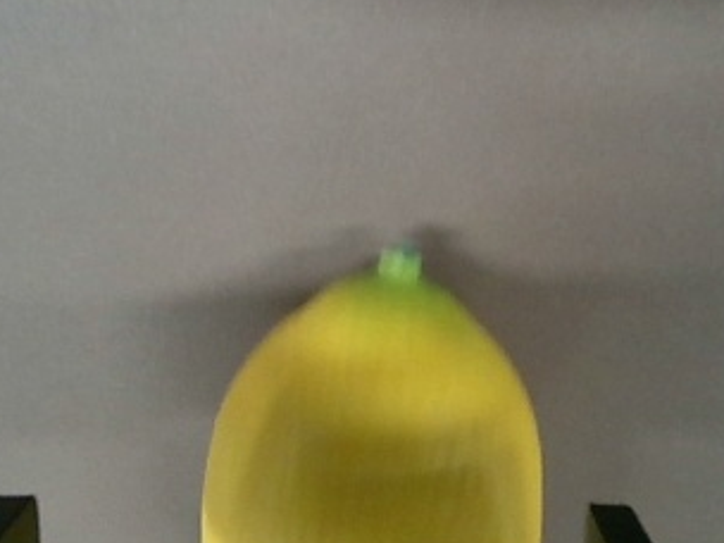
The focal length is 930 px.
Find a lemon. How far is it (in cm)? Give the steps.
Pixel: (372, 465)
Opposite edges: (203, 490), (539, 490)
Apparent span = 539 − 203 = 336 px
True span ≈ 6.0 cm
Depth = focal length × true span ÷ apparent span = 930 × 6.0 ÷ 336 = 16.6 cm
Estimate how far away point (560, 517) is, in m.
0.202
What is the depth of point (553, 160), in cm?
17.5
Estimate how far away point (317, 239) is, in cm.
18.5
